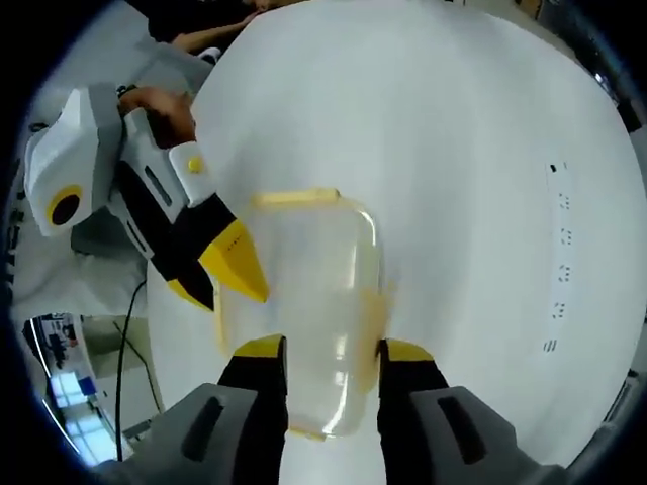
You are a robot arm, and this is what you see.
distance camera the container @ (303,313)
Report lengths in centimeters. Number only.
19.6

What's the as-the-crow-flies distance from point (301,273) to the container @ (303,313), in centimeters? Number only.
3.9

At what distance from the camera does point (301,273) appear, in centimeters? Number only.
19.9

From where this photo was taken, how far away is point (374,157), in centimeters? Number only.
19.2

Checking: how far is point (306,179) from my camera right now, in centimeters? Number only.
20.7

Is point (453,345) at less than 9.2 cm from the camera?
no

